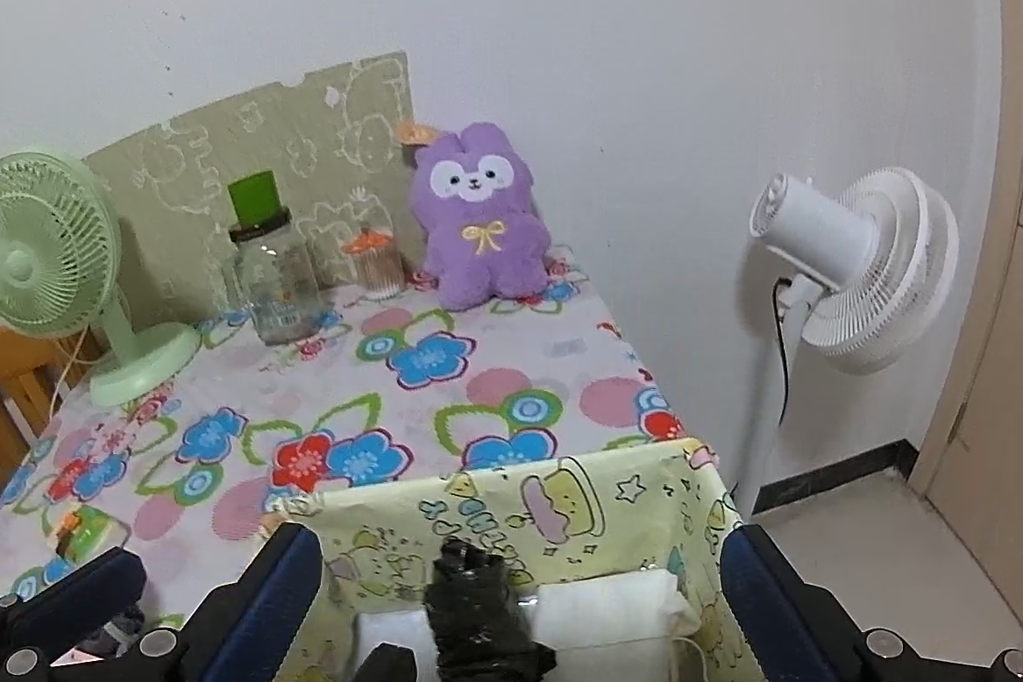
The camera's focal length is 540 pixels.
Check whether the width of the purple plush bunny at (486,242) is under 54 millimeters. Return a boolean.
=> False
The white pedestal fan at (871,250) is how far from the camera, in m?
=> Depth: 0.550 meters.
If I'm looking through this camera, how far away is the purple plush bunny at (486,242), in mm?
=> The camera is 547 millimeters from the purple plush bunny at (486,242).
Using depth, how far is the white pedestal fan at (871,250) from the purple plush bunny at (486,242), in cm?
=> That's roughly 46.9 centimeters.
